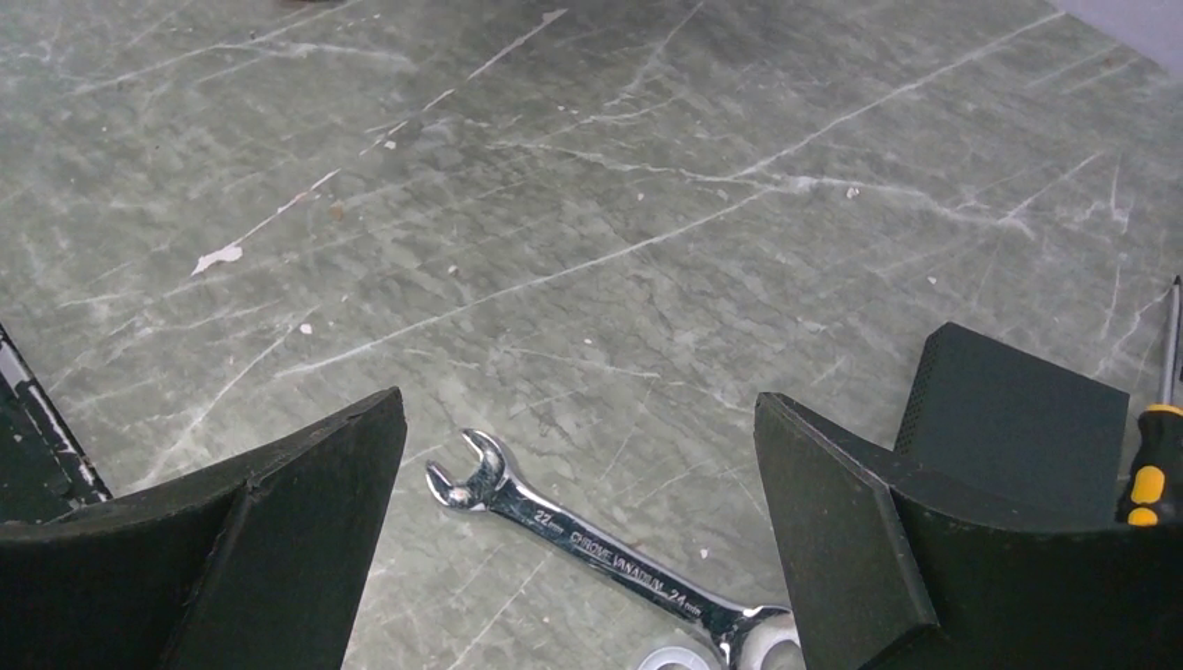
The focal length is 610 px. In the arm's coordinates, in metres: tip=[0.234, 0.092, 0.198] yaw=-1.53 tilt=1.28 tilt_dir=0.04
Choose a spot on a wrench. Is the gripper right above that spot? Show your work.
Wrench: pixel (600, 536)
Spot straight below the gripper: (595, 508)
Gap right in the picture ≈ 0.003 m
Gap up in the picture ≈ -0.015 m
Picture right, in the arm's axes = (cos(yaw), sin(yaw)) = (cos(-1.53), sin(-1.53)) = (0.041, -0.999)
Picture up, in the arm's axes = (-sin(yaw), cos(yaw)) = (0.999, 0.041)
Move = gap right × picture right + gap up × picture up = 0.003 × (0.041, -0.999) + (-0.015) × (0.999, 0.041) = (-0.015, -0.004) m
Target = tip + move = (0.234, 0.092) + (-0.015, -0.004) = (0.219, 0.088) m
Distance to move = √((-0.015)² + (-0.004)²) = 0.016 m
Lined up (within 0.02 m)? 0.016 < 0.02, so yes
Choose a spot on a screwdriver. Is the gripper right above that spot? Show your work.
Screwdriver: pixel (1148, 486)
Spot straight below the gripper: (595, 508)
Gap right in the picture ≈ 0.285 m
Gap up in the picture ≈ 0.007 m
Picture right, in the arm's axes = (cos(yaw), sin(yaw)) = (cos(-1.53), sin(-1.53)) = (0.041, -0.999)
Picture up, in the arm's axes = (-sin(yaw), cos(yaw)) = (0.999, 0.041)
Move = gap right × picture right + gap up × picture up = 0.285 × (0.041, -0.999) + 0.007 × (0.999, 0.041) = (0.019, -0.284) m
Target = tip + move = (0.234, 0.092) + (0.019, -0.284) = (0.253, -0.192) m
Distance to move = √(0.019² + (-0.284)²) = 0.285 m
Lined up (within 0.02 m)? 0.285 ≥ 0.02, so no
